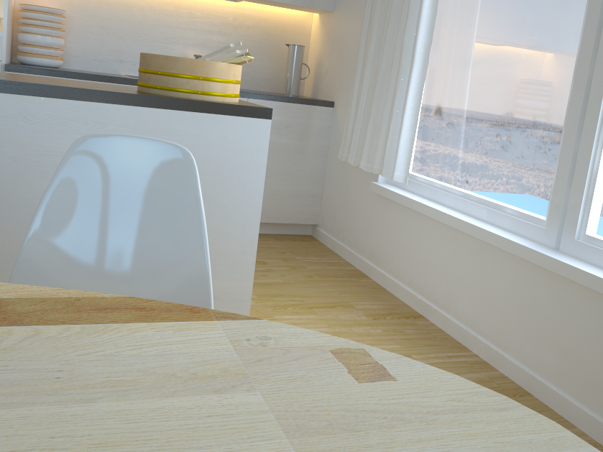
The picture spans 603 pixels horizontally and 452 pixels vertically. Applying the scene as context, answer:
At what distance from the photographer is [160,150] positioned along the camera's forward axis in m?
1.34

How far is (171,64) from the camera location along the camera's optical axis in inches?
85.6

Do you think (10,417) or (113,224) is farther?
(113,224)

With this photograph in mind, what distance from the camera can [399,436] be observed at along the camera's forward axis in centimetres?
63

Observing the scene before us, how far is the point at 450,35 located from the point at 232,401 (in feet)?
9.38

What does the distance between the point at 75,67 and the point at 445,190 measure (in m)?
2.58

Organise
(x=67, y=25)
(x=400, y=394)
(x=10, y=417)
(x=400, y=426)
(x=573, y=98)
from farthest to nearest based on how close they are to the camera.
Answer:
(x=67, y=25)
(x=573, y=98)
(x=400, y=394)
(x=400, y=426)
(x=10, y=417)

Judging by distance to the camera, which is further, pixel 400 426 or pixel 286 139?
pixel 286 139

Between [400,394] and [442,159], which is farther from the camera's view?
[442,159]

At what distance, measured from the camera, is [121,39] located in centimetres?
421

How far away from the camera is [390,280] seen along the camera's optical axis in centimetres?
345

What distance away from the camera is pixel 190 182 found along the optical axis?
134 centimetres

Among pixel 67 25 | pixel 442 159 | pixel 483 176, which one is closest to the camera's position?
pixel 483 176

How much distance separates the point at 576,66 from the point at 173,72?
4.90 feet

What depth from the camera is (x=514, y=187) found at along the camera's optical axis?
2.70 m

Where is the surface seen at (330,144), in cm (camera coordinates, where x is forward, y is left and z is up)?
(426, -20, 55)

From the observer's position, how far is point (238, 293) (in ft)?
7.73

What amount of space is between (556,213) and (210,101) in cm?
137

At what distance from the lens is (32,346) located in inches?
28.6

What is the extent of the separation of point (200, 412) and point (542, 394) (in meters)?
2.06

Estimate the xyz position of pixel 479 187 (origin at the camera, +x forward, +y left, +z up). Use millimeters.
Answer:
(2921, -819, 176)

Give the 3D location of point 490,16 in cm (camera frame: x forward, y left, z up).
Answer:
(286, -87, 96)

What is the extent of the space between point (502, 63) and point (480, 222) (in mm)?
714
